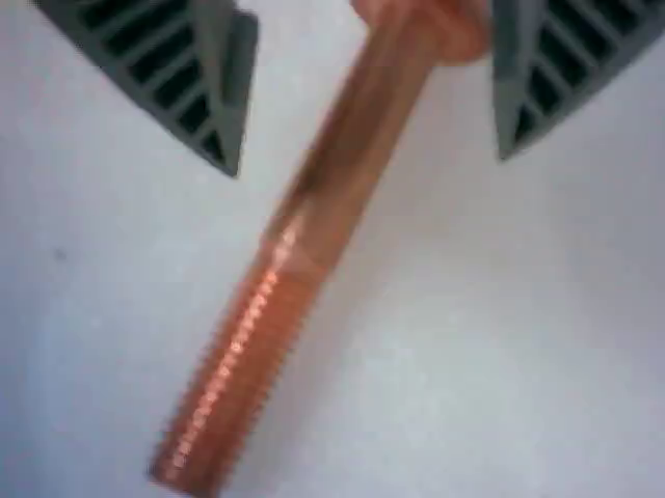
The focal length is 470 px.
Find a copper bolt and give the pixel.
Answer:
[312, 239]

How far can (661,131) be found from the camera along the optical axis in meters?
0.139
